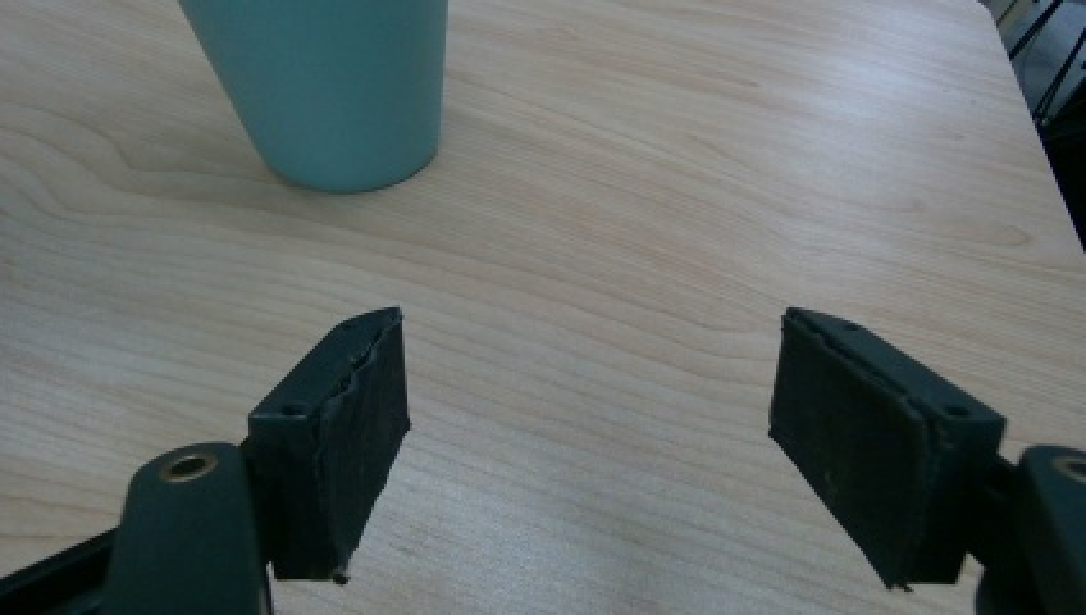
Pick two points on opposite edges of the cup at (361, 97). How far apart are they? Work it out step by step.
Real size ≈ 6.7 cm
Edge pixels: (229, 97), (441, 97)
Size in pixels = 441 - 229 = 212 px
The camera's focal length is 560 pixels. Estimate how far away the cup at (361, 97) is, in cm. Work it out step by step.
Distance from the camera = focal length * real size / size in pixels = 560 * 6.7 / 212 = 17.7 cm
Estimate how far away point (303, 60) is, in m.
0.155
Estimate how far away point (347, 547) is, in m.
0.071
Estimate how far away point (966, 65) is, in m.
0.300
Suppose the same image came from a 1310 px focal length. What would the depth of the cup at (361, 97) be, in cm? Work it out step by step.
Distance from the camera = focal length * real size / size in pixels = 1310 * 6.7 / 212 = 41.4 cm
